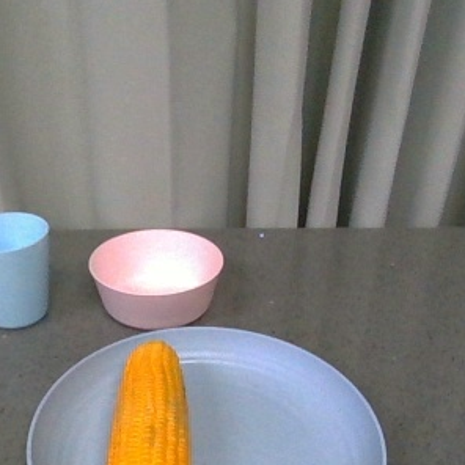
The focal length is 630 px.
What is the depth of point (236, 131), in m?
0.680
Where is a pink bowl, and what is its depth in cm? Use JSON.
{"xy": [154, 274], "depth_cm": 59.9}
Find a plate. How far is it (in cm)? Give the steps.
Pixel: (286, 437)
Edges: (27, 458), (385, 458)
Size in pixels = 385 - 27 = 358 px
Real size: about 21.6 cm
Distance = focal length * real size / size in pixels = 630 * 21.6 / 358 = 38.0 cm
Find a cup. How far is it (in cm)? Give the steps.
Pixel: (22, 288)
Edges: (3, 212), (3, 327)
Size in pixels = 327 - 212 = 115 px
Real size: about 10.1 cm
Distance = focal length * real size / size in pixels = 630 * 10.1 / 115 = 55.3 cm
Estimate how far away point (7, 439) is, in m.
0.432
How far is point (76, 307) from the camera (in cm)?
57.3
